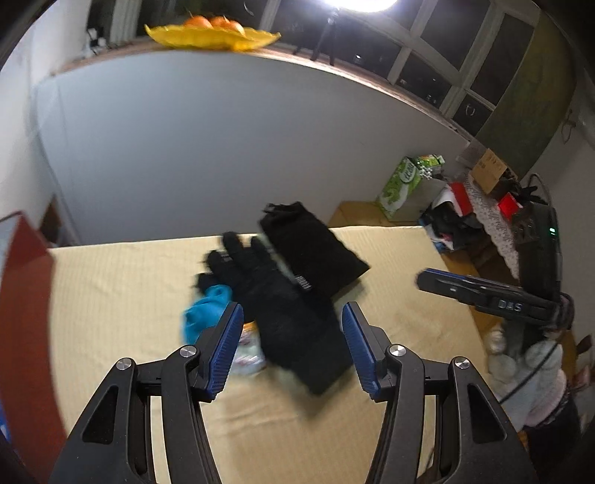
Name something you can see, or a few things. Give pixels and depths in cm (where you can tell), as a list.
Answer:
- black drawstring pouch [316,245]: 29.5 cm
- ledge held oranges [197,22]
- small pale packet [249,350]: 20.1 cm
- blue cloth [204,309]: 18.7 cm
- black glove [275,298]: 24.2 cm
- striped yellow mat [391,317]: 29.1 cm

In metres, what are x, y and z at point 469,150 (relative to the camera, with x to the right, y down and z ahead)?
(0.811, -0.448, 0.750)

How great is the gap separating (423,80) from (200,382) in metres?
1.935

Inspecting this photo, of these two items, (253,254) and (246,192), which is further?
(246,192)

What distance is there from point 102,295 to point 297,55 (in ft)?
2.197

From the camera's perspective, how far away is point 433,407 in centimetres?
21.6

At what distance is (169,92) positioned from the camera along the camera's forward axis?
34.3 cm

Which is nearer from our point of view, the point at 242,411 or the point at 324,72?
the point at 242,411

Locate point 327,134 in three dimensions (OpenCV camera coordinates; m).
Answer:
(0.092, -0.307, 0.568)

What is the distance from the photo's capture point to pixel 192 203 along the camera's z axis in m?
0.609

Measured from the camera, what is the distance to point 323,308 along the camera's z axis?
253 mm

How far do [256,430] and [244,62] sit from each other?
58.7 centimetres

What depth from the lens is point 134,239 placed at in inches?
24.66

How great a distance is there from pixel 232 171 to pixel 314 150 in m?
0.236

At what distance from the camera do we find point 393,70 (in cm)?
106.5

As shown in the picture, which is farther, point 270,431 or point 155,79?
point 155,79

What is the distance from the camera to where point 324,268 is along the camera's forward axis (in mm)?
274

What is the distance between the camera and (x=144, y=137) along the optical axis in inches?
15.59
